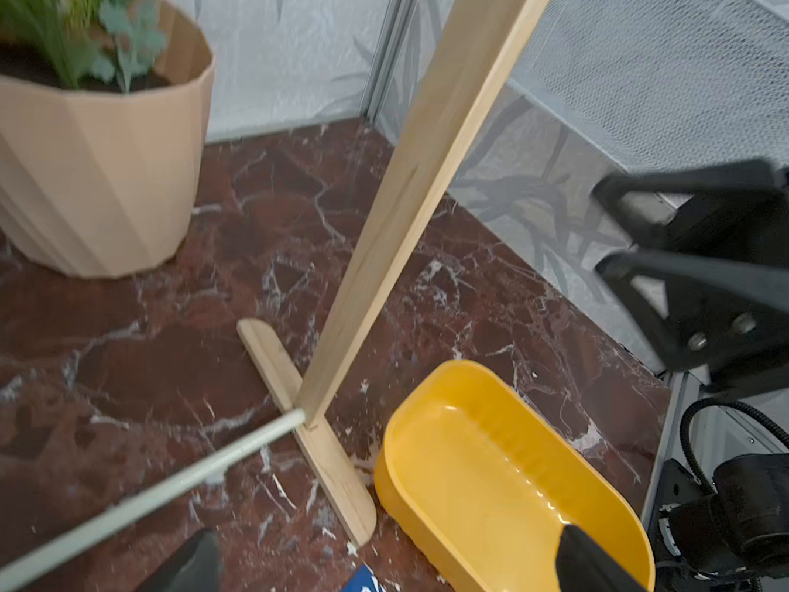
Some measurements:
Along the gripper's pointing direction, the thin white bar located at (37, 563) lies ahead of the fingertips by 9 cm.
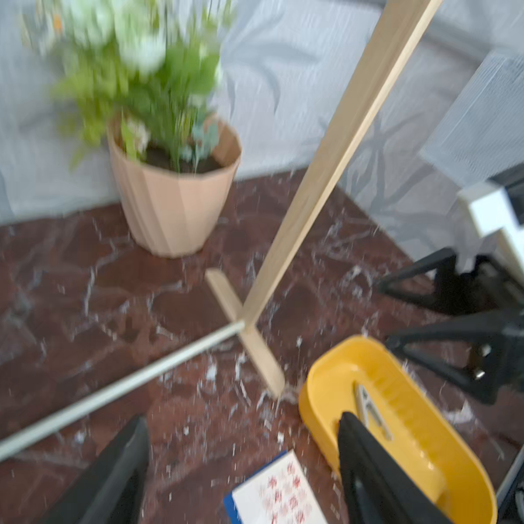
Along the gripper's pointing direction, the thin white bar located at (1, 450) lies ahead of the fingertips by 13 cm.
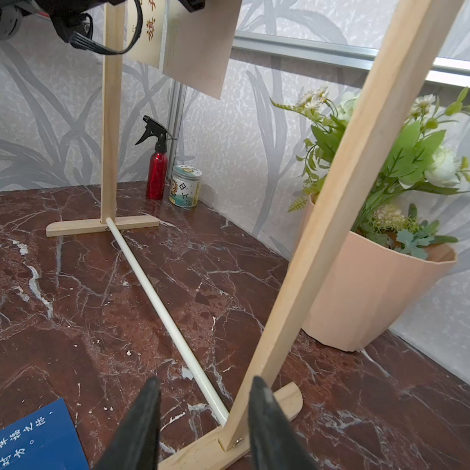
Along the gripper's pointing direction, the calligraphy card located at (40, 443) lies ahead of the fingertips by 7 cm.
